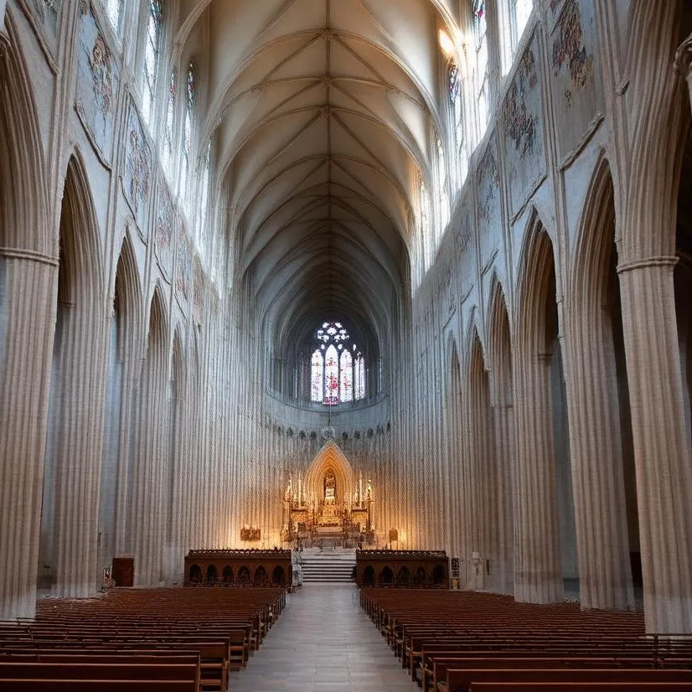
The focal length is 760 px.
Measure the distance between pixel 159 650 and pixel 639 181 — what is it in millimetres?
10786

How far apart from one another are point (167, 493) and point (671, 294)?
65.6 ft

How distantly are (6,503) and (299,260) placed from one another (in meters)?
38.0

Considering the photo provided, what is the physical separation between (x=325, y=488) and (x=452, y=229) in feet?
85.1

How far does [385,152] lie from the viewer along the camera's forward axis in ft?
122

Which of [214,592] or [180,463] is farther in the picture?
[180,463]

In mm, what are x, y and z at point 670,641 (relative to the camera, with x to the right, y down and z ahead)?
(3904, 3555, 9087)

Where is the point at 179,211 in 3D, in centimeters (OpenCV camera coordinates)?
(-594, -479, 2705)

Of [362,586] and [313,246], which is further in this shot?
[313,246]

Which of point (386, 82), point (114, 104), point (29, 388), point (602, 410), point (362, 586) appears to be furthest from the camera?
point (386, 82)

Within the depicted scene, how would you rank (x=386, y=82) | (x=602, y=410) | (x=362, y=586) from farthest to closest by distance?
(x=386, y=82), (x=362, y=586), (x=602, y=410)

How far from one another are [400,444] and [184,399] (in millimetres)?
17471

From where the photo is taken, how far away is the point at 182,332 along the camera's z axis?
28.5 metres

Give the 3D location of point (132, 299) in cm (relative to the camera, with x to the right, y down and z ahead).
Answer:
(-618, -134, 2181)

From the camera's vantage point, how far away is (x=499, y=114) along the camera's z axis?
842 inches

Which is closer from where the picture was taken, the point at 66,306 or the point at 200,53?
the point at 66,306

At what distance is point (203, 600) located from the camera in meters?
14.6

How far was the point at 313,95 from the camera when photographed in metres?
34.1

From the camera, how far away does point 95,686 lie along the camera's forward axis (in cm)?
471

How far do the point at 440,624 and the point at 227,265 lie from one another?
3024cm

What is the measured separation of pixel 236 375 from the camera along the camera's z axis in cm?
4094

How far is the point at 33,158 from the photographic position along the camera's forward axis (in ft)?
44.9

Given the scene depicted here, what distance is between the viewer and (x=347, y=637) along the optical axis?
1311 centimetres
